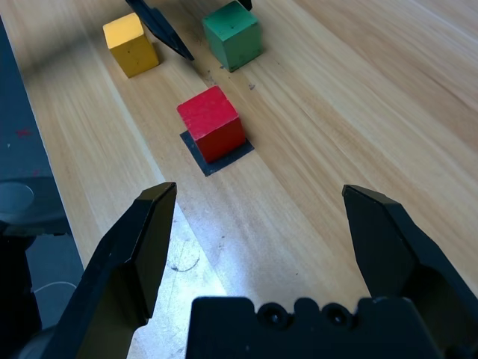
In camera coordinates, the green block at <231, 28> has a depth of 10.3 inches.
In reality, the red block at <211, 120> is 1.5 inches wide.
